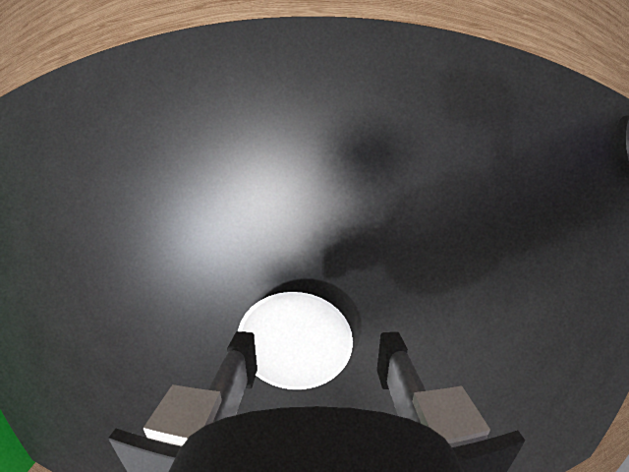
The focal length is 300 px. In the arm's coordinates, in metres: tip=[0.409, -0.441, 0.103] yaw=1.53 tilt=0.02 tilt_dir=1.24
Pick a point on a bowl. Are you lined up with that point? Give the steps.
Bowl: at (298, 339)
Going straight down, the gripper lands at: (314, 283)
Gap right in the image ≈ -0.014 m
Gap up in the image ≈ -0.053 m
Image right, in the arm's axes = (cos(yaw), sin(yaw)) = (cos(1.53), sin(1.53)) = (0.041, 0.999)
Image up, in the arm's axes = (-sin(yaw), cos(yaw)) = (-0.999, 0.041)
Move = gap right × image right + gap up × image up = -0.014 × (0.041, 0.999) + (-0.053) × (-0.999, 0.041) = (0.052, -0.016) m
Target = tip + move = (0.409, -0.441) + (0.052, -0.016) = (0.461, -0.457) m
Distance to move = √(0.052² + (-0.016)²) = 0.054 m
Lined up (within 0.02 m)? 0.054 ≥ 0.02, so no
